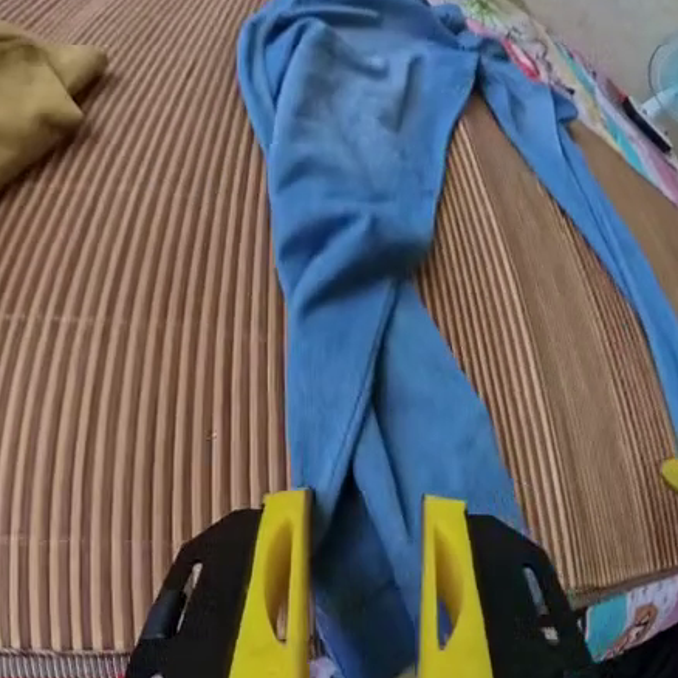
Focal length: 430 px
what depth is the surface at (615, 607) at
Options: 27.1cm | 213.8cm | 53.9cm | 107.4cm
27.1cm

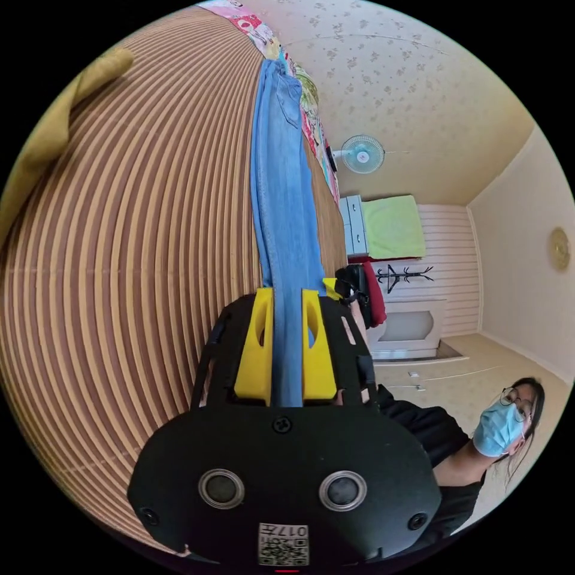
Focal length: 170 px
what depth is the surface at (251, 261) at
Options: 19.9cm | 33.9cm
19.9cm

